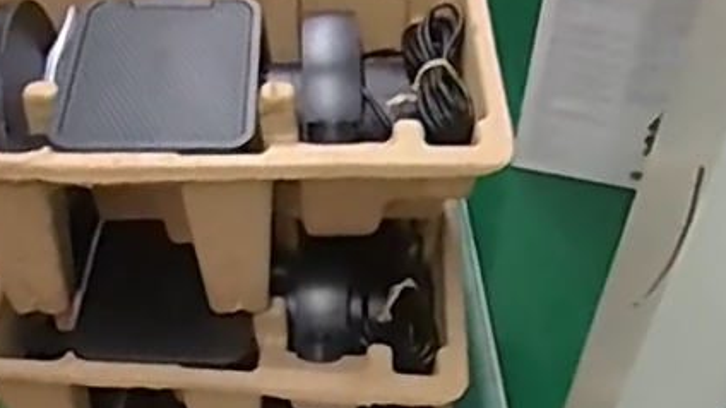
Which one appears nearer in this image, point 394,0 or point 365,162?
point 365,162

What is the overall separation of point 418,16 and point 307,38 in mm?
53

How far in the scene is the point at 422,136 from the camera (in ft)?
1.272

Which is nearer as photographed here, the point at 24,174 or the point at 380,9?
the point at 24,174

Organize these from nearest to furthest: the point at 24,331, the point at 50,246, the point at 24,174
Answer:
the point at 24,174 < the point at 50,246 < the point at 24,331

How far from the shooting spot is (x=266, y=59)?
1.527 ft

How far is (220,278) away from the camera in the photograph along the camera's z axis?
17.23 inches

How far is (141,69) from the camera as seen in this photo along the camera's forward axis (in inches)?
16.88

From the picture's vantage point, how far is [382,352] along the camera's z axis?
1.490 feet

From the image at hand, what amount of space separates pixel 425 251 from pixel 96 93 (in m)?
0.194

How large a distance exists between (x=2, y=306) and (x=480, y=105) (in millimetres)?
241

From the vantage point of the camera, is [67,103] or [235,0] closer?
[67,103]

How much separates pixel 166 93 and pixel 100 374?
128mm

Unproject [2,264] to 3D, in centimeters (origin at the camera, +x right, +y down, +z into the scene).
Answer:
(-15.5, 2.6, 42.4)

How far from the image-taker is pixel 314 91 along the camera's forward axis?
436mm

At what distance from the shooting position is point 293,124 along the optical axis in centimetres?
40.4

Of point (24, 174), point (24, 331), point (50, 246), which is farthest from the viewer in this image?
point (24, 331)

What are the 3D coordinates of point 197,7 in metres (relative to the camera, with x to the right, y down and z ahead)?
(-0.073, -0.087, 0.441)

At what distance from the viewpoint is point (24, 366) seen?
1.438 ft

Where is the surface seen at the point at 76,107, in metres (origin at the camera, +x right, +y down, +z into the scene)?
(-0.117, -0.039, 0.403)

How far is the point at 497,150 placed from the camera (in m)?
0.385

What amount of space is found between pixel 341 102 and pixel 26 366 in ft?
0.599

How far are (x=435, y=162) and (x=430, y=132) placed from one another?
1.7 centimetres
